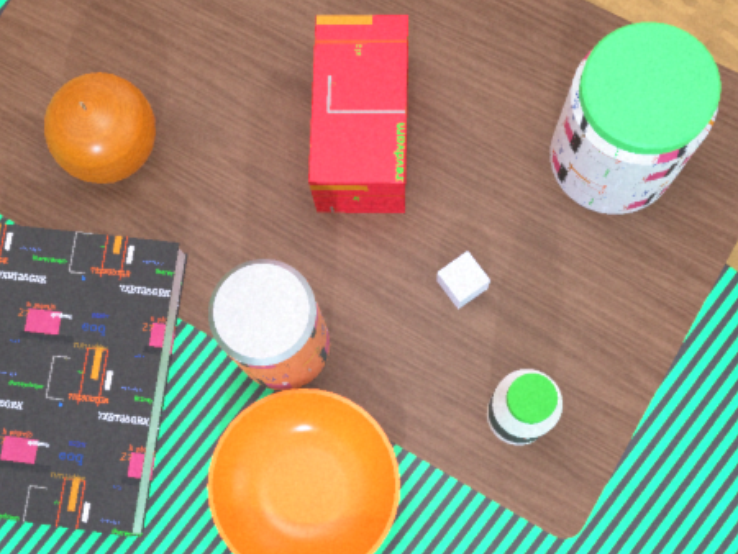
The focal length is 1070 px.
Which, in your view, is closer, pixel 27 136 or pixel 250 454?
pixel 250 454

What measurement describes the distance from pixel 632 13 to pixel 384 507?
1323 millimetres

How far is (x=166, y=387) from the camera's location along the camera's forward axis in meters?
0.75

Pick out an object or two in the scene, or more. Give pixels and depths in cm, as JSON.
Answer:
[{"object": "jar", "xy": [633, 117], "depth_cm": 65.0}, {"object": "can", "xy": [269, 323], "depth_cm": 63.6}, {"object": "bowl", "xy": [304, 485], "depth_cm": 72.9}, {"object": "cube", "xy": [463, 279], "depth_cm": 73.7}]

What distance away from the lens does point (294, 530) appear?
2.370ft

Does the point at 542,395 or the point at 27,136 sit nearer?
the point at 542,395

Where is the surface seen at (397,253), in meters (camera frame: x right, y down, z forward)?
(0.020, -0.017, 0.770)

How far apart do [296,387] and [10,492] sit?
0.21 metres

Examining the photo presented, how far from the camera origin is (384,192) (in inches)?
28.71

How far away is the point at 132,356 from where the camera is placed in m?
0.73

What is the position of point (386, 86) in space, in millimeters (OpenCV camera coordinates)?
(11, -129, 725)

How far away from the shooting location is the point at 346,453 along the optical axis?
2.404 ft

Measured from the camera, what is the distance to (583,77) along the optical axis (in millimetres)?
658

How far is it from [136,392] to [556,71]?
383 mm

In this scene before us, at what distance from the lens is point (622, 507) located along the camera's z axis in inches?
28.49

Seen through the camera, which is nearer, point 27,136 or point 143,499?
point 143,499

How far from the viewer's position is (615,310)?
75.4cm

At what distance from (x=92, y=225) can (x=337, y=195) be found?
189 millimetres
